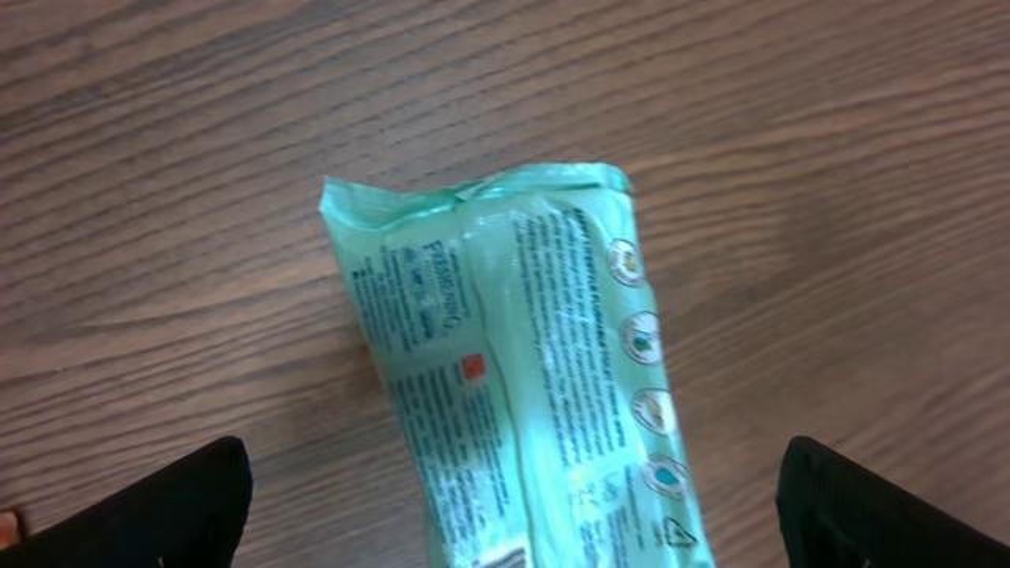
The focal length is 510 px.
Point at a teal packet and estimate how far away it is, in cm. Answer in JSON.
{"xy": [493, 269], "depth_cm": 11.5}
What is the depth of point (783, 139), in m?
0.255
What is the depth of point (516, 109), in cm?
22.9
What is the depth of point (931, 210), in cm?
27.4
